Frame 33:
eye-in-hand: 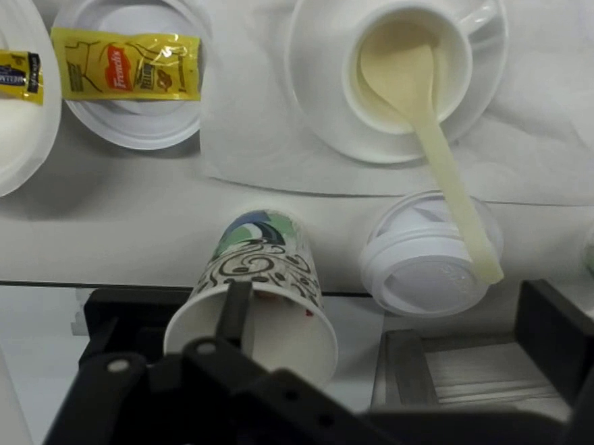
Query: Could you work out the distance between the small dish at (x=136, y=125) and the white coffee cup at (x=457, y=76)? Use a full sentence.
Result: Measured in 3D, the distance from the small dish at (x=136, y=125) to the white coffee cup at (x=457, y=76) is 187 mm.
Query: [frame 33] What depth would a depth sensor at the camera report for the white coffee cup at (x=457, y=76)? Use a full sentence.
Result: The white coffee cup at (x=457, y=76) is at a depth of 245 mm.
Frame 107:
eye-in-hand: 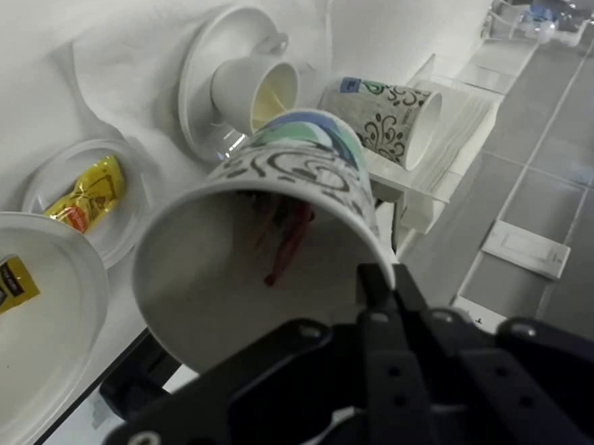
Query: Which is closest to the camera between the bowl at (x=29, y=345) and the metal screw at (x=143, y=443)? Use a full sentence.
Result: The bowl at (x=29, y=345) and the metal screw at (x=143, y=443) differ in depth, and the closer of them is the metal screw.
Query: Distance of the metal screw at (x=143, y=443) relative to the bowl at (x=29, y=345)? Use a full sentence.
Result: The metal screw at (x=143, y=443) lies at a distance from the bowl at (x=29, y=345) of about 256 mm.
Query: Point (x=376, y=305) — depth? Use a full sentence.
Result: From where the picture was taken, point (x=376, y=305) is about 136 mm away.
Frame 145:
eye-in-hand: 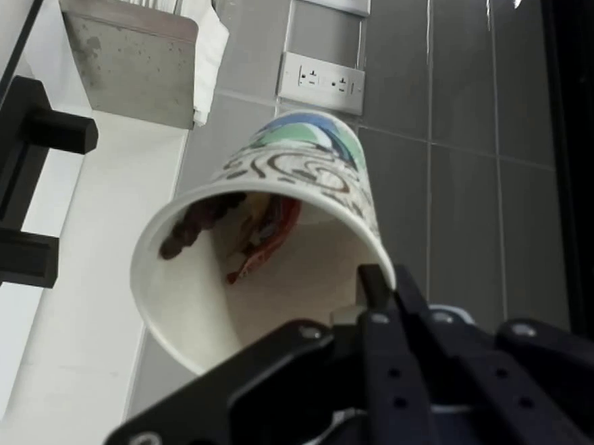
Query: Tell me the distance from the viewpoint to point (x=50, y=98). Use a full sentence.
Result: From the lens, point (x=50, y=98) is about 409 mm away.
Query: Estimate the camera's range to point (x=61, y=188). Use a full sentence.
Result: The image puts point (x=61, y=188) at a depth of 482 mm.
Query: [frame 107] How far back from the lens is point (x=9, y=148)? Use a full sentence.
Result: The distance between the lens and point (x=9, y=148) is 259 mm.
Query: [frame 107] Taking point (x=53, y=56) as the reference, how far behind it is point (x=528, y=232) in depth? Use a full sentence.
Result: With point (x=53, y=56) set to zero depth, point (x=528, y=232) sits at 505 mm.
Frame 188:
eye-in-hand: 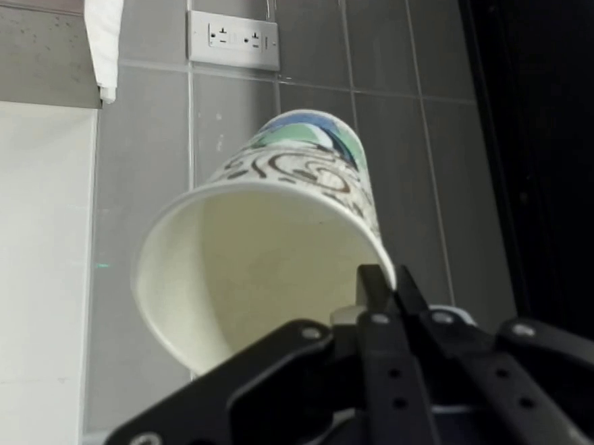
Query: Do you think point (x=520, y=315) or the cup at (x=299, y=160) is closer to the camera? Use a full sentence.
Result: Between point (x=520, y=315) and the cup at (x=299, y=160), the lens is nearest to the cup at (x=299, y=160).
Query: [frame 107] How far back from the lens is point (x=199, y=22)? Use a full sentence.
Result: Point (x=199, y=22) appears at a camera distance of 338 mm.
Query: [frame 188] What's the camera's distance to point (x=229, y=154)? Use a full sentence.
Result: Along the camera's viewing axis, point (x=229, y=154) is 580 mm out.
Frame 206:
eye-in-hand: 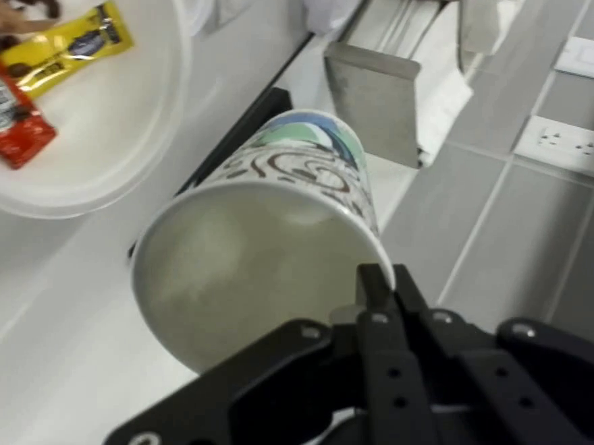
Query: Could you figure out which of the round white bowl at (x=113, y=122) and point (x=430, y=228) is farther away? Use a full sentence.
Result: Comparing point (x=430, y=228) and the round white bowl at (x=113, y=122), the more distant object is point (x=430, y=228).
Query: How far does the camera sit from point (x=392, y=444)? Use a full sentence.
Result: Measured from the camera, point (x=392, y=444) is 75 mm away.
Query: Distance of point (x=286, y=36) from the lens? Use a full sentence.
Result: From the look of it, point (x=286, y=36) is 479 mm from the camera.
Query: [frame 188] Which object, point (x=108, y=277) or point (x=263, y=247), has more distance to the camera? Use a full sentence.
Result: Between point (x=263, y=247) and point (x=108, y=277), the one that lies farther from the camera is point (x=108, y=277).
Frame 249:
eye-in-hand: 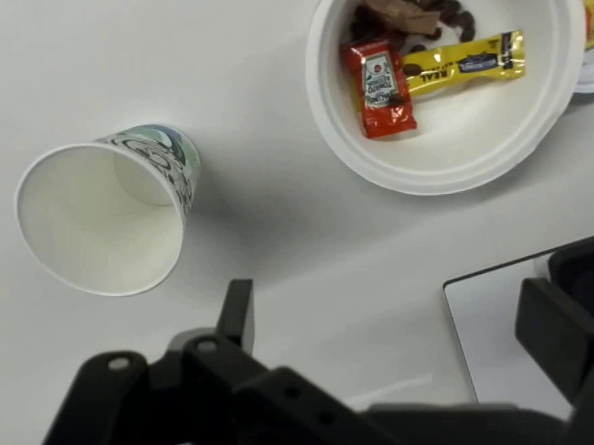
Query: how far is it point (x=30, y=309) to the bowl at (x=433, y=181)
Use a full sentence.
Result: The distance from point (x=30, y=309) to the bowl at (x=433, y=181) is 350 mm.
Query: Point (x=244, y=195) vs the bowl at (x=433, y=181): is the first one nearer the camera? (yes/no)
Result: No
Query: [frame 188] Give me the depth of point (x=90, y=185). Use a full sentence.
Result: The camera is separated from point (x=90, y=185) by 518 mm.
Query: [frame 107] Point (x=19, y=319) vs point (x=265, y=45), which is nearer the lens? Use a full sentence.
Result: For point (x=19, y=319) versus point (x=265, y=45), closer to the camera is point (x=19, y=319).
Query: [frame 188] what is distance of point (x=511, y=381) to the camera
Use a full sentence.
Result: The depth at point (x=511, y=381) is 94 mm.
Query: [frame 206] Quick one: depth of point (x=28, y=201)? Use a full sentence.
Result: The image puts point (x=28, y=201) at a depth of 249 mm.
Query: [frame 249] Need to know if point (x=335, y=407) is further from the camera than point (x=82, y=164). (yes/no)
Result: No
